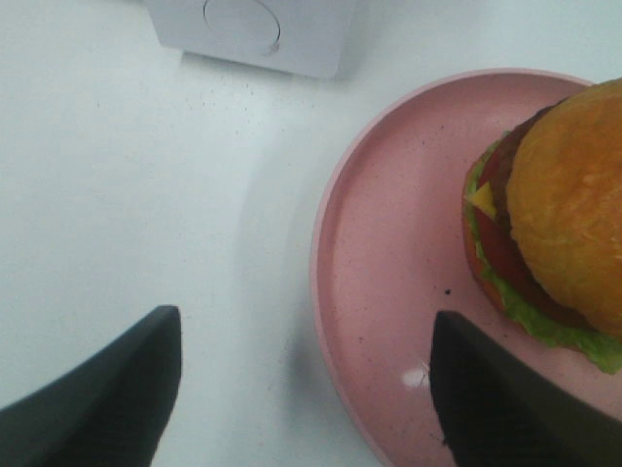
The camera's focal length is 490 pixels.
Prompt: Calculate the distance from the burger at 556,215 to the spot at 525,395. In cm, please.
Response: 8.5

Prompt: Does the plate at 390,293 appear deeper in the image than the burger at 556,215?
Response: yep

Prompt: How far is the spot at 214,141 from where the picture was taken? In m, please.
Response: 0.239

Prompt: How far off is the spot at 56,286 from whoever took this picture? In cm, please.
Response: 22.0

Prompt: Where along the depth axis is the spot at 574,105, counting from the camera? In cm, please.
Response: 17.4

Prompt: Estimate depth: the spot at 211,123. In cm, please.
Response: 24.2

